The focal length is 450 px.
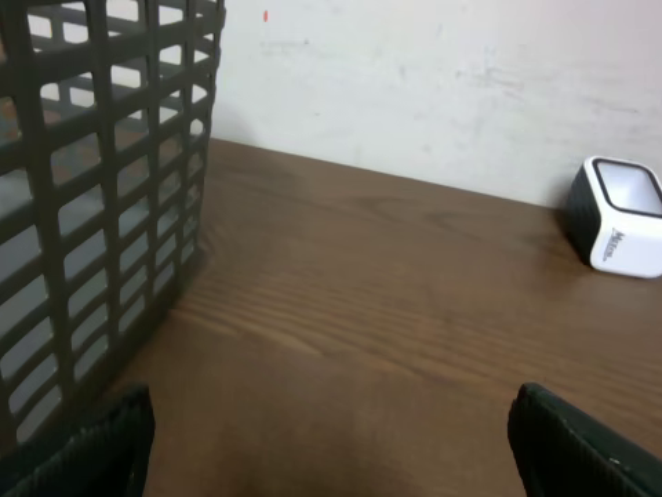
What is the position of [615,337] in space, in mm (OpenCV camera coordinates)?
(249, 78, 390)

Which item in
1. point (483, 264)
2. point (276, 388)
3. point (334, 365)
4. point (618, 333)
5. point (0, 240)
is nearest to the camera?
point (0, 240)

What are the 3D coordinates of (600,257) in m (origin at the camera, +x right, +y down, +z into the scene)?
(0.284, 0.009, 0.470)

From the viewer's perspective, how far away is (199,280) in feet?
1.225

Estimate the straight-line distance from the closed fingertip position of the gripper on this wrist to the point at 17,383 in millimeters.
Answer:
148

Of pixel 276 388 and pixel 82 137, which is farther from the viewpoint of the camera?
pixel 276 388

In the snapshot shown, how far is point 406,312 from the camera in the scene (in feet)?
1.243

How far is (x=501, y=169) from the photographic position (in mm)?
582

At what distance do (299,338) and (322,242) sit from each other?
0.448 feet

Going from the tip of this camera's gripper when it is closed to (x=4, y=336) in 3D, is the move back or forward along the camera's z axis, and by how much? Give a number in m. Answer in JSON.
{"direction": "forward", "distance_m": 0.066}

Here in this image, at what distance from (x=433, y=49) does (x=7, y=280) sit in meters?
0.501

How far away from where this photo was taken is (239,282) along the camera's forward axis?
1.248ft

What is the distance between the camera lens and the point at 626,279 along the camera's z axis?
0.472m

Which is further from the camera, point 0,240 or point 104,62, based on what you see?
point 104,62

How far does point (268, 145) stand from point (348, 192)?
15.4 cm

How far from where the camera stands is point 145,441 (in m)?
0.094

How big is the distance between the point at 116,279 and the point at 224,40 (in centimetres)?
43.7

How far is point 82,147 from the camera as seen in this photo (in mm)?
179

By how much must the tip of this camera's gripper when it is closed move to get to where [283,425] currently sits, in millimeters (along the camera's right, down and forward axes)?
(-28, 75, 179)

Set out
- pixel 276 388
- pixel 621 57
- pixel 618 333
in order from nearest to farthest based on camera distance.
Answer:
pixel 276 388, pixel 618 333, pixel 621 57

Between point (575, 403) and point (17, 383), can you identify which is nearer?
point (17, 383)

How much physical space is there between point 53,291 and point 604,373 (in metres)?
0.379

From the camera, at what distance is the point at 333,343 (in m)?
0.338

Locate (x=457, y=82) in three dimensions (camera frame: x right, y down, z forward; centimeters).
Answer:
(15.2, -20.0, 53.7)

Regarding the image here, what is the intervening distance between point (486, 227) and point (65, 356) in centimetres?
44.8

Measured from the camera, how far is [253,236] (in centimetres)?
44.0

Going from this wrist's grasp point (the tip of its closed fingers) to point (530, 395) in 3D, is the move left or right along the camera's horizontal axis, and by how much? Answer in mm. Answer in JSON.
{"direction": "right", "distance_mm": 40}
